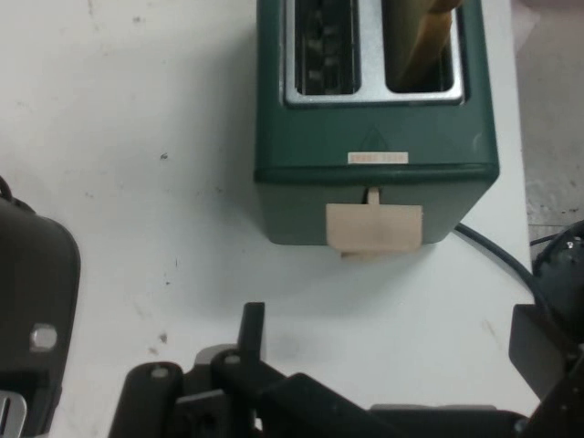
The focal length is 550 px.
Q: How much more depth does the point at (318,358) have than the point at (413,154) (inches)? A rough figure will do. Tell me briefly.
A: Around 5in deeper.
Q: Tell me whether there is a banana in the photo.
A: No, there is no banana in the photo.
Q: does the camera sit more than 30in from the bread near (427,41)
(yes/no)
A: no
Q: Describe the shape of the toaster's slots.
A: The slots are long and rectangular.
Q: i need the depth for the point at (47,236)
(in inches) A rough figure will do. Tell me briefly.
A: Approximately 16in.
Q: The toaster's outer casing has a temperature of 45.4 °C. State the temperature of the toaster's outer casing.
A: 45.4 °C
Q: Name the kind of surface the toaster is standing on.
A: A white tabletop
